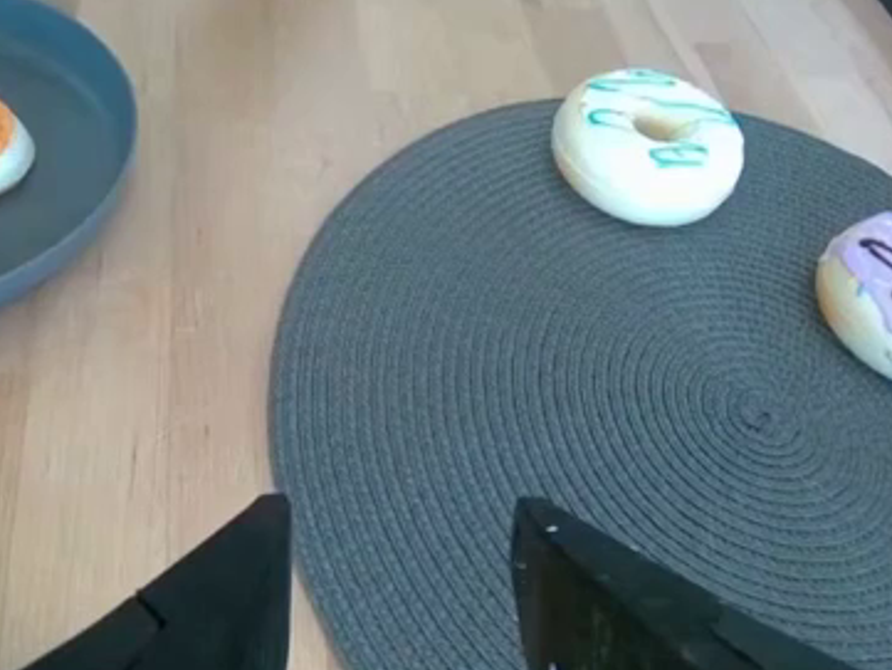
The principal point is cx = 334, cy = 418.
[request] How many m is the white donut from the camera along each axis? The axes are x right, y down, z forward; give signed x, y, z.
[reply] [0.134, -0.117, 0.341]
